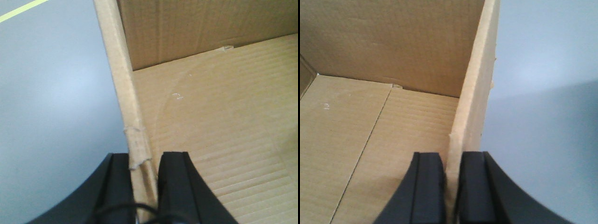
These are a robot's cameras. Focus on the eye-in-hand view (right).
The depth at the carton at [367, 121] is 338 mm.
Looking at pixel [420, 53] and pixel [381, 78], the one further back is pixel [381, 78].
Along the camera's viewing axis, pixel [510, 208] is 68 mm out.
Pixel [460, 12] sits 218 mm from the camera.
The depth at pixel [425, 197] is 79 mm.
Pixel [323, 106] lies at a distance from the carton at [367, 121] of about 79 mm.
Pixel [379, 157] sits 313 mm from the camera.
In this image, the depth of pixel [323, 106] is roughly 358 mm.
